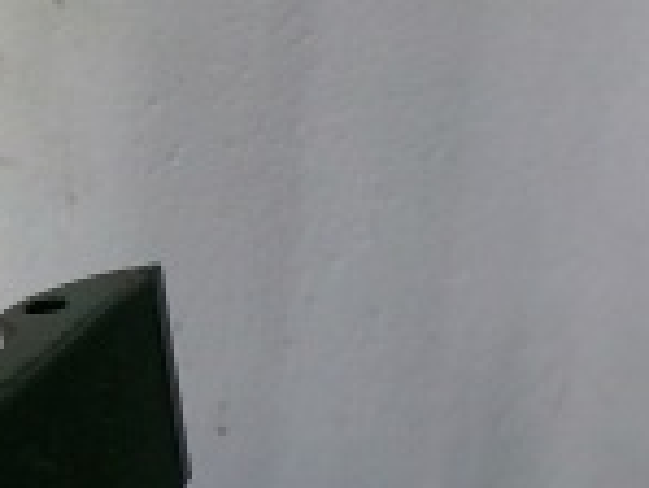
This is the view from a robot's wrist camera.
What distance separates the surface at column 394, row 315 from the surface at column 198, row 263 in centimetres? around 5.4 cm
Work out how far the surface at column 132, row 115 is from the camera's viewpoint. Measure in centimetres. around 26.5 cm
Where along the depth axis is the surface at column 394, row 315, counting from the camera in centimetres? around 26.1 cm
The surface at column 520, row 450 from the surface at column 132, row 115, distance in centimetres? around 13.8 cm
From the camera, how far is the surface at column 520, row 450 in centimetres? around 26.1 cm
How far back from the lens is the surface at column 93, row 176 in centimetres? around 26.9 cm
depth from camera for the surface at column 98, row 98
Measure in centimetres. around 26.5 cm
